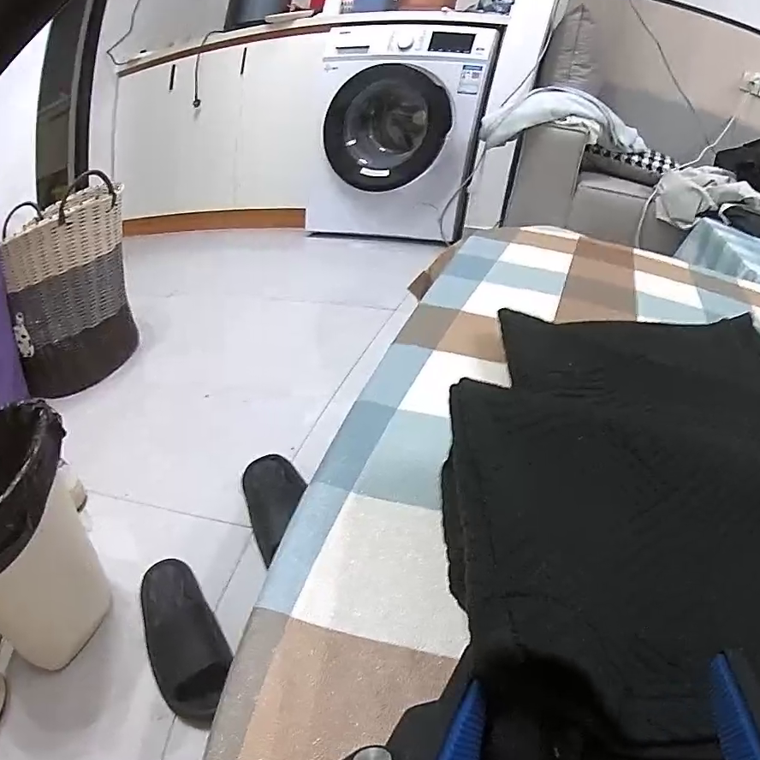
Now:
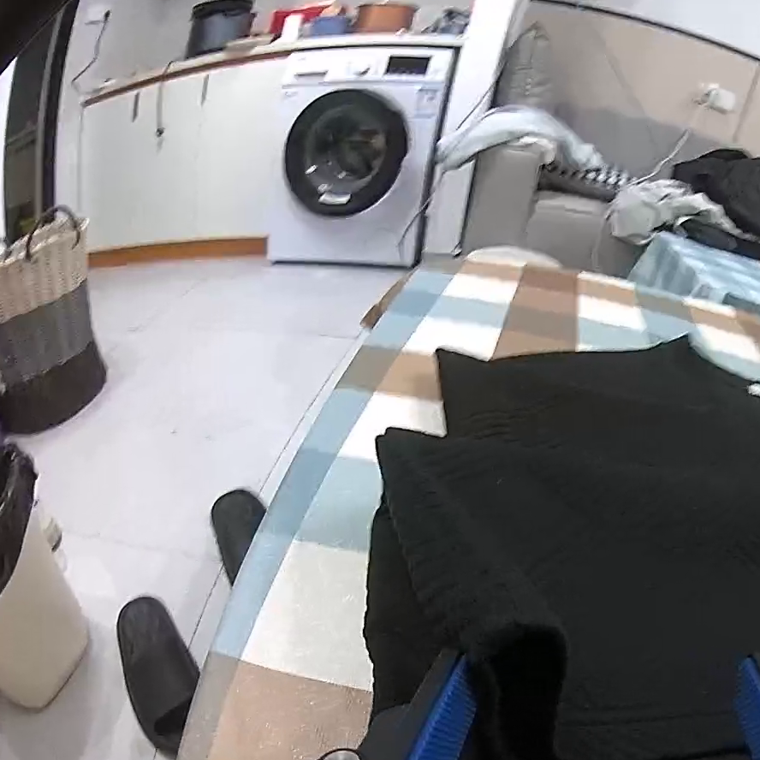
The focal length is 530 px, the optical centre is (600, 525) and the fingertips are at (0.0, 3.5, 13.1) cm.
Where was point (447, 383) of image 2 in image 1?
[510, 344]
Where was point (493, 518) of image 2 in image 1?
[572, 478]
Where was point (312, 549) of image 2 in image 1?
[371, 503]
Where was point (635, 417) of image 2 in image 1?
[703, 389]
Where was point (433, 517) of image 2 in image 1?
[506, 471]
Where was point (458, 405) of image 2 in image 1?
[523, 365]
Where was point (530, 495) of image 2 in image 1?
[609, 458]
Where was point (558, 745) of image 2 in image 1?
[623, 721]
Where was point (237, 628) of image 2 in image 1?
[286, 584]
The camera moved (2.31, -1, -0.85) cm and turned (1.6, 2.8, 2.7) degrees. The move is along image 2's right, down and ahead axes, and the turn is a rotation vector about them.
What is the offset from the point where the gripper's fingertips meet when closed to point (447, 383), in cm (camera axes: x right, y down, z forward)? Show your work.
Match in image 1: (510, 344)
Lens distortion: too large to triangulate
Depth by eye ≈ 33.8 cm
Right of the camera ≈ -10.4 cm
Down from the camera ≈ -9.5 cm
Offset = (right, down, depth) - fingertips = (-10.4, -9.5, 33.8) - (0.0, 3.5, 13.1) = (-10.4, -13.0, 20.7) cm
Would the fingertips close on that exact spot? no
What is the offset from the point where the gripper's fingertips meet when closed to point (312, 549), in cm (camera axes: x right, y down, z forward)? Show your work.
Match in image 1: (371, 503)
Lens distortion: too large to triangulate
Depth by eye ≈ 22.5 cm
Right of the camera ≈ -13.7 cm
Down from the camera ≈ 1.1 cm
Offset = (right, down, depth) - fingertips = (-13.7, 1.1, 22.5) - (0.0, 3.5, 13.1) = (-13.7, -2.4, 9.4) cm
Would the fingertips close on that exact spot? no
